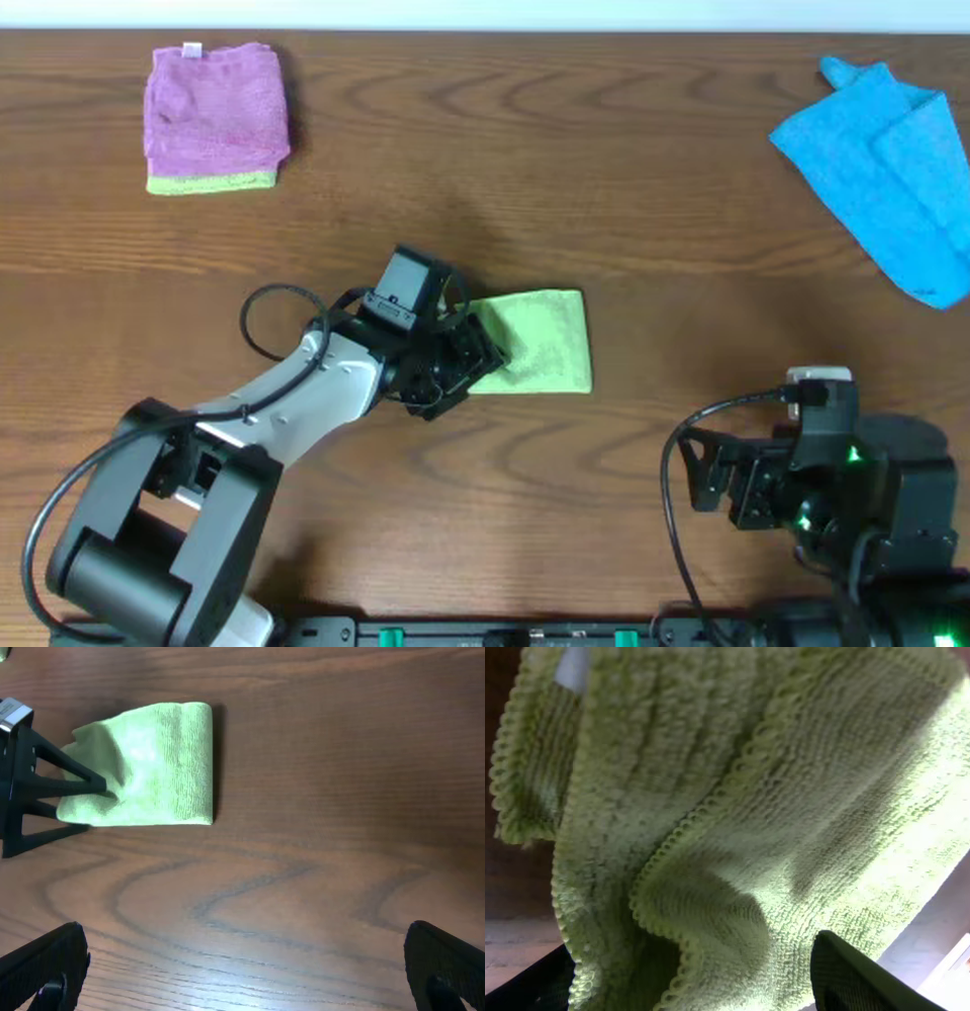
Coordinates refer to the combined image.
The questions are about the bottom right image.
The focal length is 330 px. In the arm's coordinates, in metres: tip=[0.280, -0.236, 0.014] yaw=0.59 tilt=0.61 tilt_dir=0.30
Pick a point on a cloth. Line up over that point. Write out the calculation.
Cloth: at (784, 799)
Where the gripper would land: (701, 945)
Offset right in the picture ≈ 0.028 m
Offset up in the picture ≈ 0.039 m
Picture right, in the arm's axes = (cos(yaw), sin(yaw)) = (cos(0.59), sin(0.59)) = (0.831, 0.556)
Picture up, in the arm's axes = (-sin(yaw), cos(yaw)) = (-0.556, 0.831)
Move = offset right · picture right + offset up · picture up = 0.028 · (0.831, 0.556) + 0.039 · (-0.556, 0.831) = (0.002, 0.048) m
Target = tip + move = (0.280, -0.236) + (0.002, 0.048) = (0.282, -0.188) m
Length of the move = √(0.002² + 0.048²) = 0.048 m
Already lined up (within 0.02 m)? 0.048 ≥ 0.02, so no
